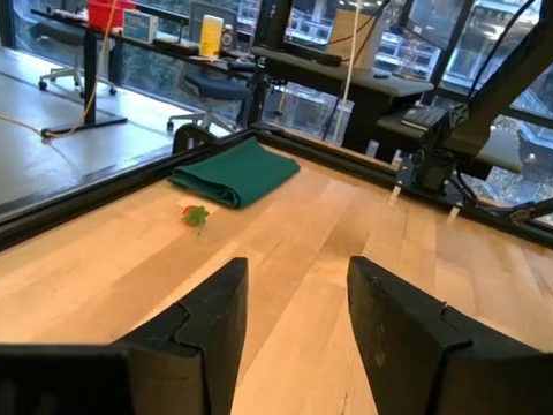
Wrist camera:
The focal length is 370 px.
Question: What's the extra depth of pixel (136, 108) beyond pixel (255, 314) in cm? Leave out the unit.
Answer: 314.8

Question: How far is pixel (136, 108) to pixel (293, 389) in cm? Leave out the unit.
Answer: 363.2

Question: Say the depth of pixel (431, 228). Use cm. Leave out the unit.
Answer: 60.2

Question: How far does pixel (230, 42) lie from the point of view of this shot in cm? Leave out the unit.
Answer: 239.3

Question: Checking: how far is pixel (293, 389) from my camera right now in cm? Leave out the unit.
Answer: 27.4

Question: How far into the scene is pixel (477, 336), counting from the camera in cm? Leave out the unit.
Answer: 6.2

